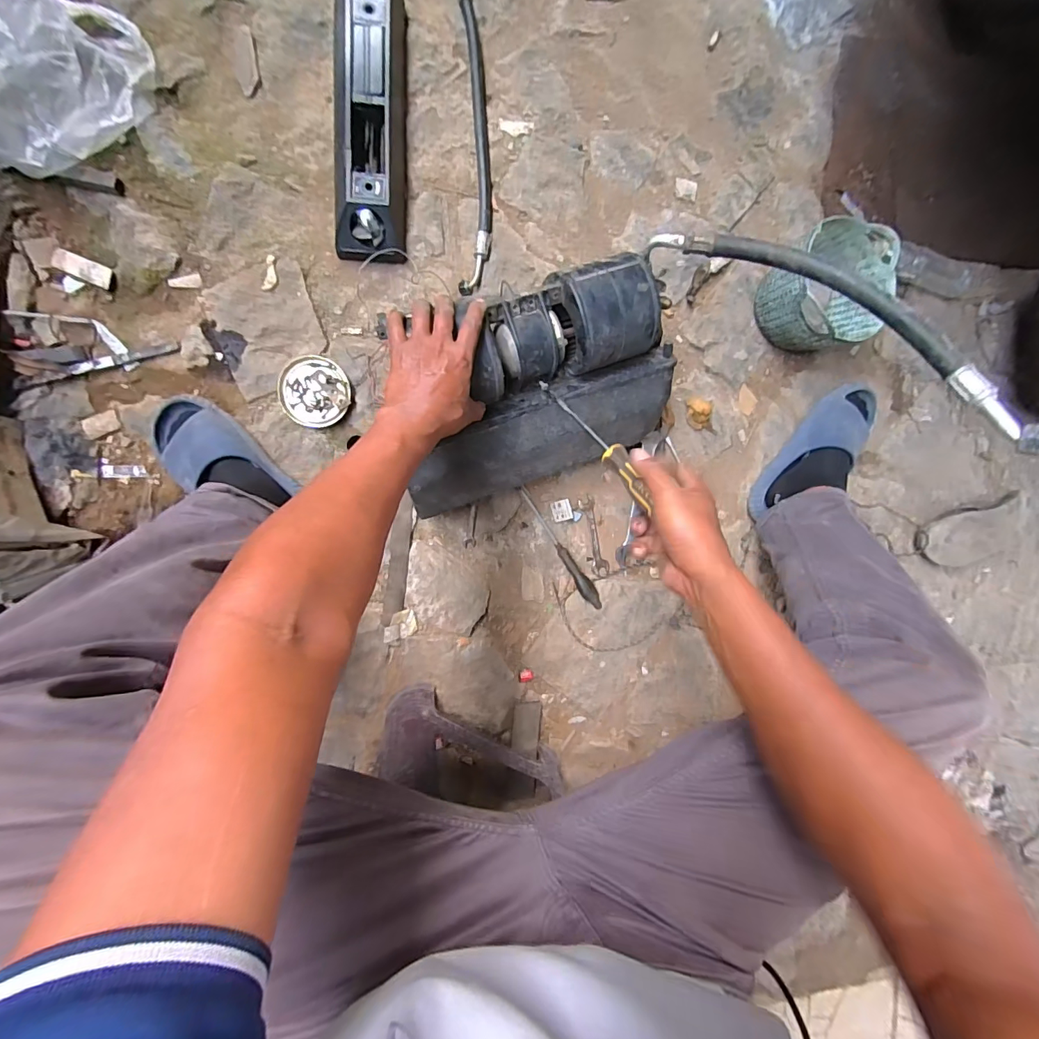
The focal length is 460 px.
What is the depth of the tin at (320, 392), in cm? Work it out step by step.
Edges: (277, 392), (352, 392)
Real span parallel to the image plane: about 11.7 cm
Span in the image = 352 - 277 = 75 px
Depth = focal length * real span / span in the image = 460 * 11.7 / 75 = 71.8 cm
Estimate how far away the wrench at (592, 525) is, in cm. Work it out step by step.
Edges: (584, 498), (603, 577)
Real span parallel to the image plane: about 14.5 cm
Span in the image = sqrt((603 - 584)^2 + (577 - 498)^2) = 81 px
Depth = focal length * real span / span in the image = 460 * 14.5 / 81 = 82.3 cm
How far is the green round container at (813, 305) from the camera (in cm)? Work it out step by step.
Edges: (756, 290), (896, 289)
Real span parallel to the image plane: about 23.9 cm
Span in the image = sqrt((896 - 756)^2 + (290 - 289)^2) = 140 px
Depth = focal length * real span / span in the image = 460 * 23.9 / 140 = 78.5 cm
